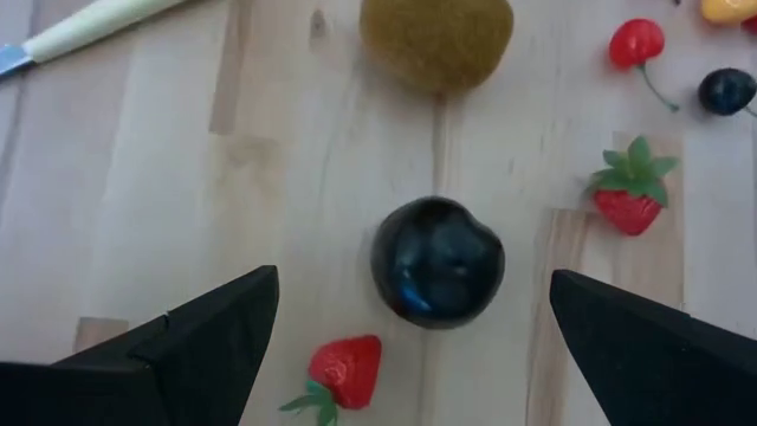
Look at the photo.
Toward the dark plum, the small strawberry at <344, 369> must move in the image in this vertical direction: up.
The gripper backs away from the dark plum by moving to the left.
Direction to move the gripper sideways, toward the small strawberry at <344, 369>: left.
